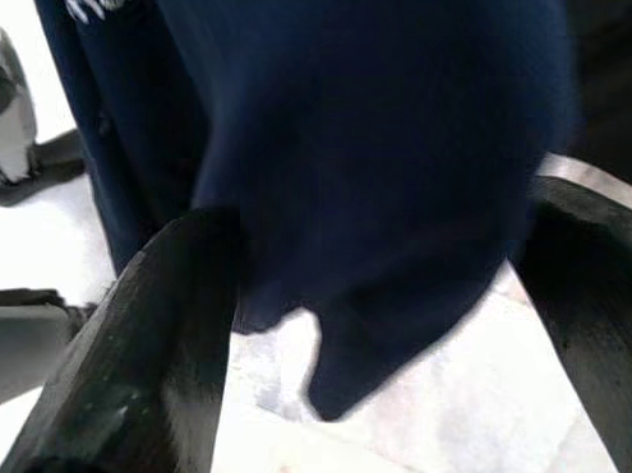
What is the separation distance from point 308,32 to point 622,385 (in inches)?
2.41

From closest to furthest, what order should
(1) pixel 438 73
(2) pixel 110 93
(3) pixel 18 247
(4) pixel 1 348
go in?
1. (1) pixel 438 73
2. (2) pixel 110 93
3. (4) pixel 1 348
4. (3) pixel 18 247

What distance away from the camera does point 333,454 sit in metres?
0.768

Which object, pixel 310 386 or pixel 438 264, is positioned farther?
pixel 310 386

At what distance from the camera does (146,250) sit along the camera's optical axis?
0.076 m

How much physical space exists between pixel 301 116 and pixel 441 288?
0.112ft

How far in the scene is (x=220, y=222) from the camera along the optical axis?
83 millimetres

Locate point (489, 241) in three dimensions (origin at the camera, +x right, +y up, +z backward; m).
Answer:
(0.026, -0.001, -0.076)

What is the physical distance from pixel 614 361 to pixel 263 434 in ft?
2.468

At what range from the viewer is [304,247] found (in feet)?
0.296

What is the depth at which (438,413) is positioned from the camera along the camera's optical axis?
79.7cm

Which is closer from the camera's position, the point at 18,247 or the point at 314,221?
the point at 314,221

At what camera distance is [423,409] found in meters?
0.795

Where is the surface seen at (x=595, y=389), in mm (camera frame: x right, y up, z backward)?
(40, -22, -73)

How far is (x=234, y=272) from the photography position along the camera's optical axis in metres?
0.088

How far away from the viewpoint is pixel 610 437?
7.1cm

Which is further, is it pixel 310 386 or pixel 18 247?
pixel 18 247

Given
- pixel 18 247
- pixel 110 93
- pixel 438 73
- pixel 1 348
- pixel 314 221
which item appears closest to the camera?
pixel 438 73

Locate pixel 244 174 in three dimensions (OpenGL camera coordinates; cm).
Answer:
(-1.2, 1.1, -8.8)

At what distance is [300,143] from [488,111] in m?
0.027

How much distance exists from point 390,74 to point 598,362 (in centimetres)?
4.9

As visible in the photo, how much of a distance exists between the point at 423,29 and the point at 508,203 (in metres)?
0.028

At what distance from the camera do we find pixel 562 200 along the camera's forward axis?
0.251 ft
